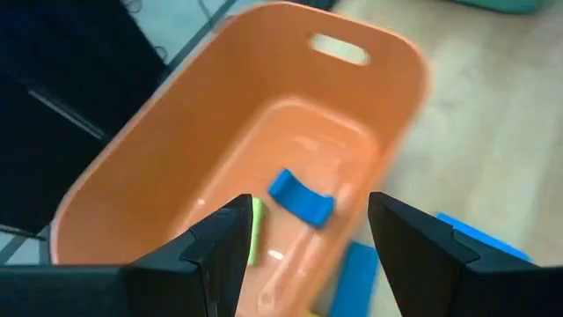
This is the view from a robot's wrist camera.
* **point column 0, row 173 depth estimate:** 962 millimetres
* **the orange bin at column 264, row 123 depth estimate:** 348 millimetres
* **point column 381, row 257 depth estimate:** 96 millimetres
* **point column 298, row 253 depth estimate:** 278 millimetres
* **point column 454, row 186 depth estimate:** 282 millimetres
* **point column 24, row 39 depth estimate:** 919 millimetres
